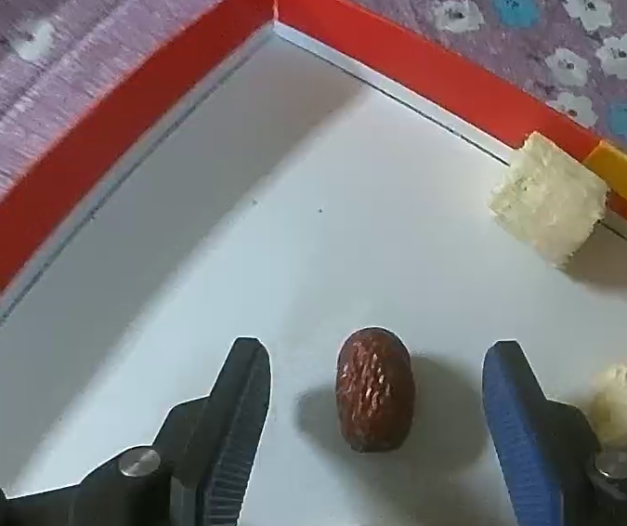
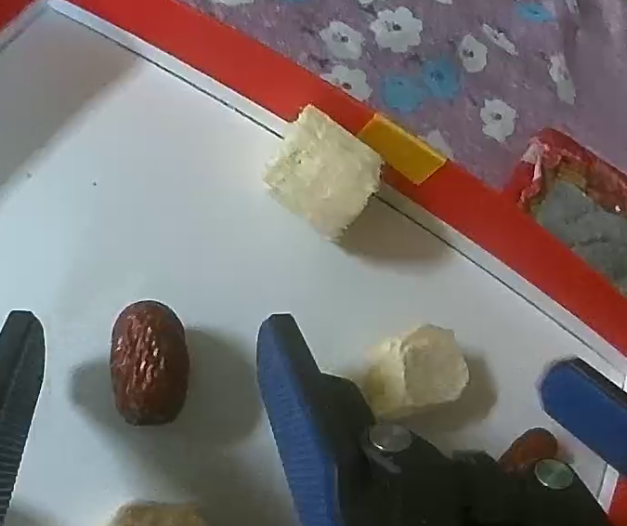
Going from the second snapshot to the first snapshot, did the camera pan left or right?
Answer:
left
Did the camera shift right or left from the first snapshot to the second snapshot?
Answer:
right
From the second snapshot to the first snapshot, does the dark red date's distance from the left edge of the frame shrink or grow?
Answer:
grow
